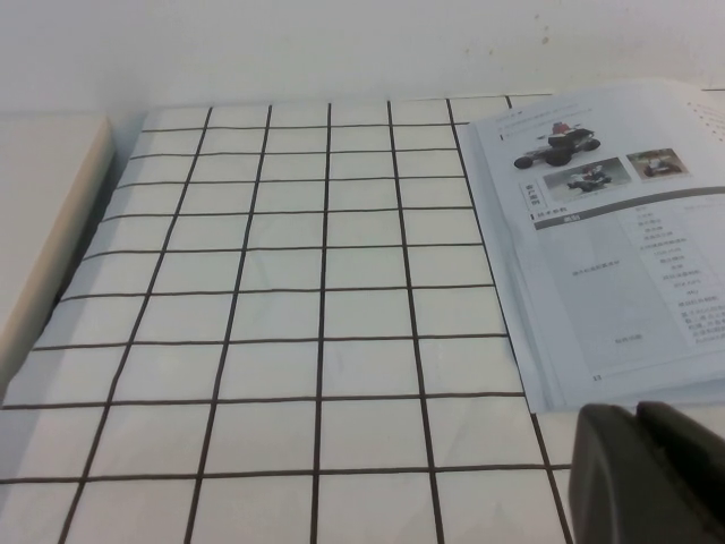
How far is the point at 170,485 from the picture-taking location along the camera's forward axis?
0.29 meters

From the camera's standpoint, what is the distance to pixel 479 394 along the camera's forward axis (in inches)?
12.76

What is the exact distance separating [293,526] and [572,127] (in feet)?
1.11

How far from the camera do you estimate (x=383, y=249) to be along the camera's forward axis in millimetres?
418

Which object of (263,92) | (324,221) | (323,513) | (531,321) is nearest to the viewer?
(323,513)

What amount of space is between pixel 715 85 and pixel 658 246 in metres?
0.29

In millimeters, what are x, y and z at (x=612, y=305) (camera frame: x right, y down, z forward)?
(128, 12, 347)

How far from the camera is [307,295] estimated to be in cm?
38.7

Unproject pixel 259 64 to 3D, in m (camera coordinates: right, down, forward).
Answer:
(-0.080, -0.176, 0.557)

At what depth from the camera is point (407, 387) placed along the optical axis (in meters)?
0.33

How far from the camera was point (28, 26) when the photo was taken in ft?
1.75

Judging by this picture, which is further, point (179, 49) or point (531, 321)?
point (179, 49)

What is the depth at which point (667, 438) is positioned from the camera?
9.6cm

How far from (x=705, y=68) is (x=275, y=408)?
1.561 feet

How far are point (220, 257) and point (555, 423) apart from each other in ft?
0.72

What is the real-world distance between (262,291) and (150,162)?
0.18m

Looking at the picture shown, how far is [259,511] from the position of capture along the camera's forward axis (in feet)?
0.92

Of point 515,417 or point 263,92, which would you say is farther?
point 263,92

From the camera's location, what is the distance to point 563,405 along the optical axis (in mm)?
315

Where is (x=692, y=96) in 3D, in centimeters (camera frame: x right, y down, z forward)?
(24.8, -13.7, 51.1)

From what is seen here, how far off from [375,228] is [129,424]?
194 mm

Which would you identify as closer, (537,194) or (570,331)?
(570,331)

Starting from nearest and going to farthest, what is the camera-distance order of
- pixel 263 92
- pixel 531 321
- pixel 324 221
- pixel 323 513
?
pixel 323 513 → pixel 531 321 → pixel 324 221 → pixel 263 92
